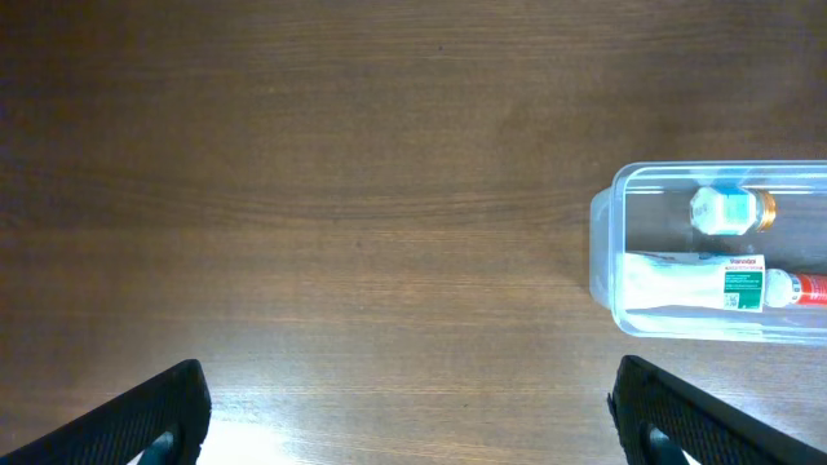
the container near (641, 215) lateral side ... Right
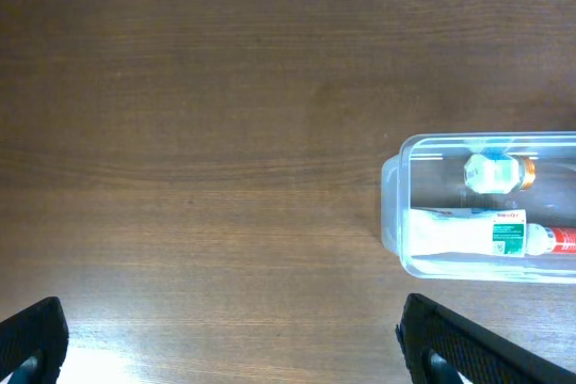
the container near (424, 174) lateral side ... Right
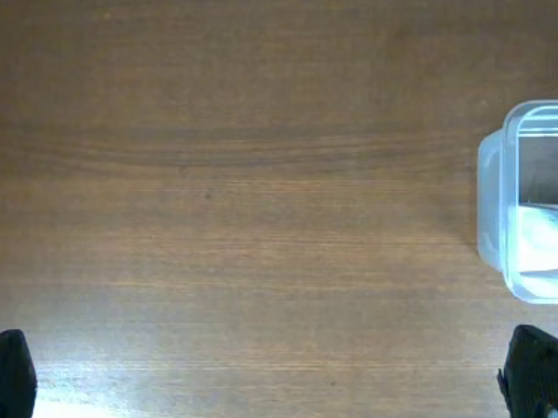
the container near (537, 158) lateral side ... Right
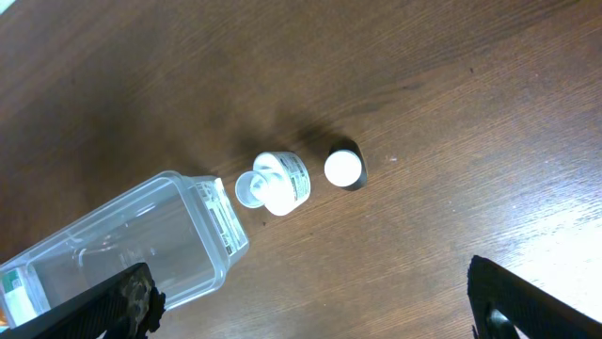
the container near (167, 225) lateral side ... Left
